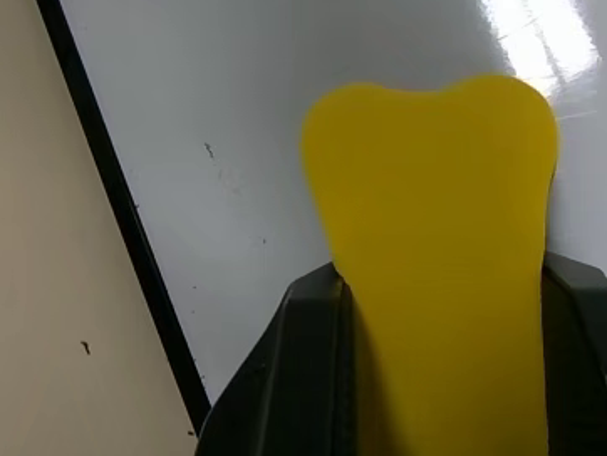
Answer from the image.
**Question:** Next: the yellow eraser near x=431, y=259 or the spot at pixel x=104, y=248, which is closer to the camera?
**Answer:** the yellow eraser near x=431, y=259

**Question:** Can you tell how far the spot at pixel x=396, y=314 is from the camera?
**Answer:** 8.6 cm

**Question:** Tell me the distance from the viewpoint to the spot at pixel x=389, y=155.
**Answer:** 8.8 cm

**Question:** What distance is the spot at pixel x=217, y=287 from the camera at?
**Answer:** 12.5 cm

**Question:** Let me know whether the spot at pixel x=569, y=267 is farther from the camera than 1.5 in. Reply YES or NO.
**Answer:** YES

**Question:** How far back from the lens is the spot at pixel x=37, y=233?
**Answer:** 13.1 cm

